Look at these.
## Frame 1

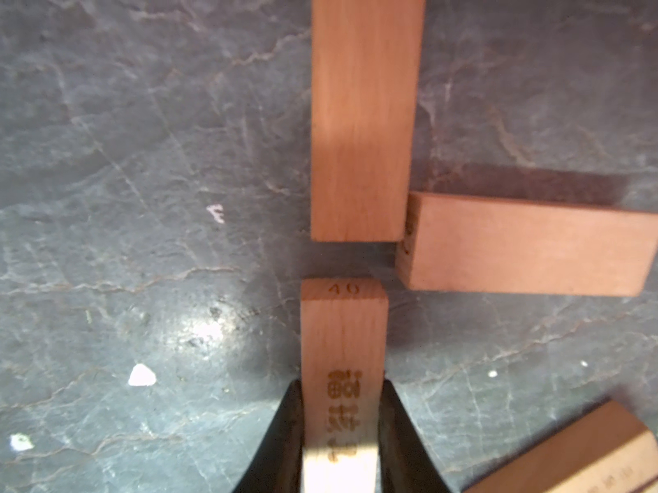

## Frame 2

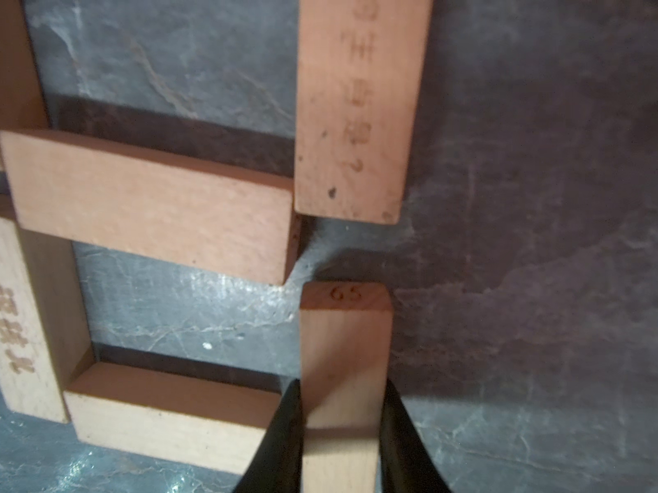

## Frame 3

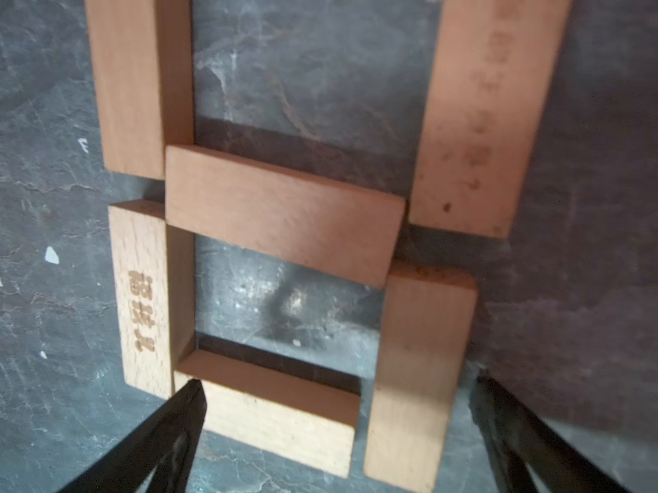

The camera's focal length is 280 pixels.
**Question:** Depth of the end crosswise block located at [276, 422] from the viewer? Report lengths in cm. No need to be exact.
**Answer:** Seen from the camera, the end crosswise block located at [276, 422] lies at a depth of 11 centimetres.

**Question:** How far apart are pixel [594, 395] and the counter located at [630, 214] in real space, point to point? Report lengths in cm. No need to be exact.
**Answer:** Taking depth into account, pixel [594, 395] and the counter located at [630, 214] are 6 centimetres apart.

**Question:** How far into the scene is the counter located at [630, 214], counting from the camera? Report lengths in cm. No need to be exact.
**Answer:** From the viewpoint of this photo, the counter located at [630, 214] is 7 centimetres away.

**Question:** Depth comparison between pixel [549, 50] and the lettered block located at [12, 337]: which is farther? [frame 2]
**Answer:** Of pixel [549, 50] and the lettered block located at [12, 337], the camera is farther from the lettered block located at [12, 337].

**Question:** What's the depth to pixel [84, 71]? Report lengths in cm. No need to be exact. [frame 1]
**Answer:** Pixel [84, 71] lies at roughly 7 centimetres from the camera.

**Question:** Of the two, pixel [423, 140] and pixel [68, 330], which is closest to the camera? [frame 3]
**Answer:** Of pixel [423, 140] and pixel [68, 330], the camera is closer to pixel [423, 140].

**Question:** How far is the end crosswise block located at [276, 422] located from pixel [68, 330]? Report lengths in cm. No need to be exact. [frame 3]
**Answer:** Measured in 3D, the distance from the end crosswise block located at [276, 422] to pixel [68, 330] is 13 centimetres.

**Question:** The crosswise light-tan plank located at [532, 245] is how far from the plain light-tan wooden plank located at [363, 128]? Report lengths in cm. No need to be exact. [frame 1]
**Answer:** As the crow flies, the plain light-tan wooden plank located at [363, 128] to the crosswise light-tan plank located at [532, 245] is 6 centimetres.

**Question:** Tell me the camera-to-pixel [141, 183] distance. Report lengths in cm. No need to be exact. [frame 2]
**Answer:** Pixel [141, 183] lies at roughly 7 centimetres from the camera.

